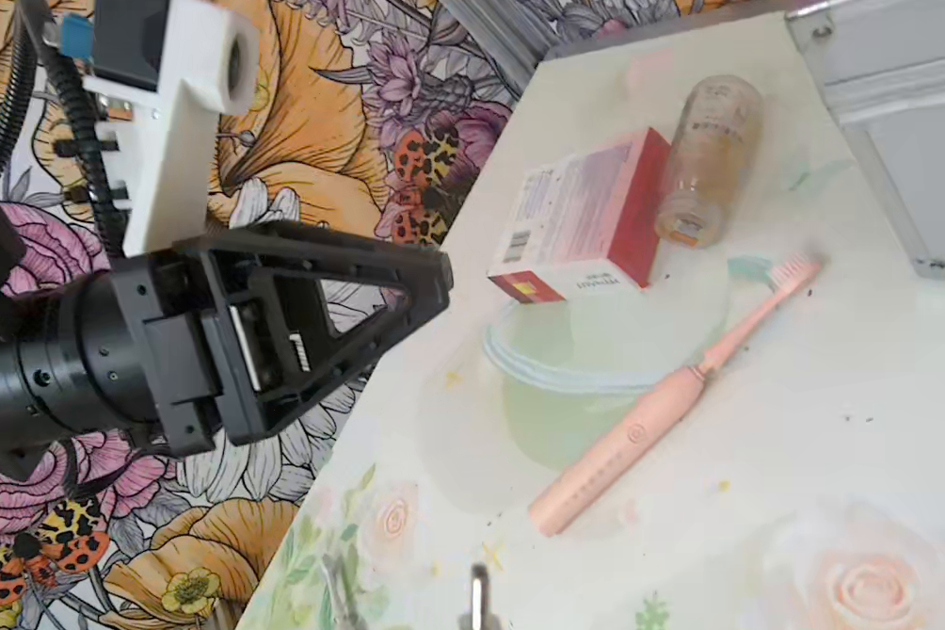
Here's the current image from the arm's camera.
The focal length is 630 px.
[request] Scanning the photo from its left edge to its right, does the centre come before or after the bottle at (722, 115)?
[reply] Before.
[request] Suppose the bottle at (722, 115) and a cup placed at the exact middle of the image trade positions. Which way does the cup travel, left or right?
[reply] Right.
